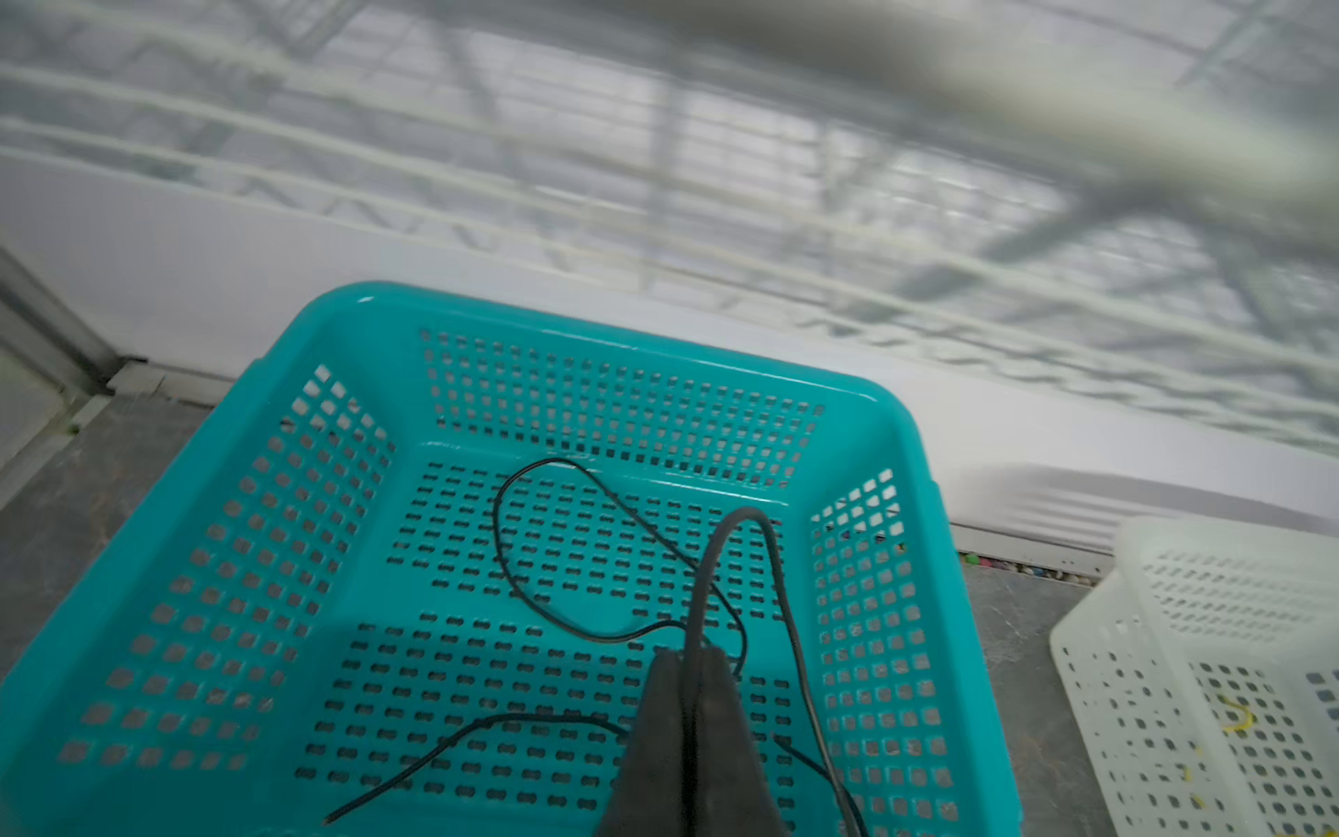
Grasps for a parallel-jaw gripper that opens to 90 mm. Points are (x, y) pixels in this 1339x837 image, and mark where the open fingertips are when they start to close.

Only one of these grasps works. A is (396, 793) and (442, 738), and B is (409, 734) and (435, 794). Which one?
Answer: B

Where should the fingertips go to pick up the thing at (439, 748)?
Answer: [[411, 737], [430, 793]]

